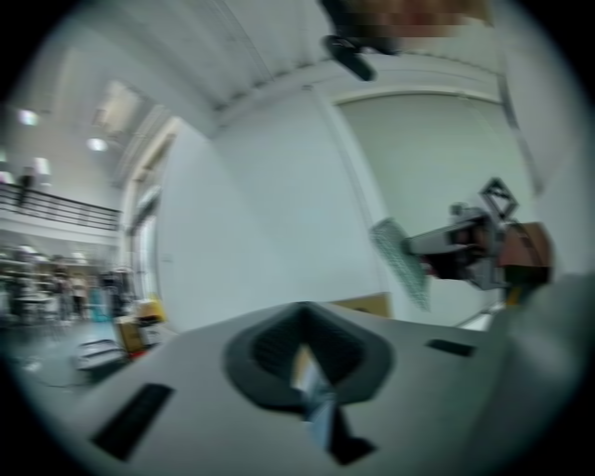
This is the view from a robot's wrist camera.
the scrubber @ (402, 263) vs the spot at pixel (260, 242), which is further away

The spot at pixel (260, 242).

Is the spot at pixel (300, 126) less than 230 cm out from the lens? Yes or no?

Yes.

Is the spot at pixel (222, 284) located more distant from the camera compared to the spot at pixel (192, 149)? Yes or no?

No.

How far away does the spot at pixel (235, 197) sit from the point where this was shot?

100.7 cm.

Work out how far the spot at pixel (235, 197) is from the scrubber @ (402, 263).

109.8 cm.

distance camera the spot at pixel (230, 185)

104.4 cm.

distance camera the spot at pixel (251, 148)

103.0 cm.

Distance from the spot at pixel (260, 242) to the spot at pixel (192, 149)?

162.5 cm.

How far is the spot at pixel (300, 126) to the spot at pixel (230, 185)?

72.2 cm.

